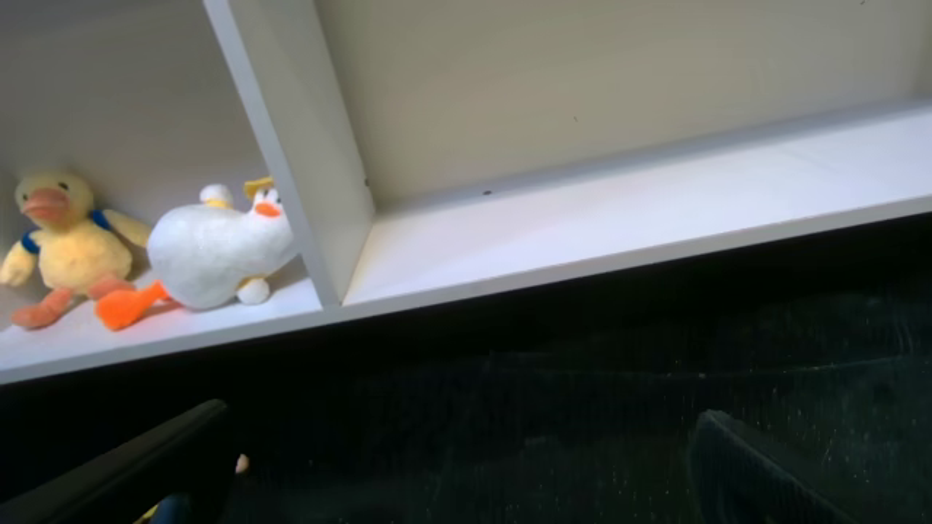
[request] If this photo were cropped to just its left half, would most of the white duck plush located at column 219, row 248 survive the crop?
[reply] Yes
[request] Suppose I flip the picture like a mirror. Where does the white duck plush located at column 219, row 248 land relative to the yellow duck plush located at column 76, row 248: right or left?
[reply] Left
[request] Which edge of the yellow duck plush located at column 76, row 248, left or right as the camera sees it, should a person grab to hold it at the end farthest from the gripper?
[reply] Left
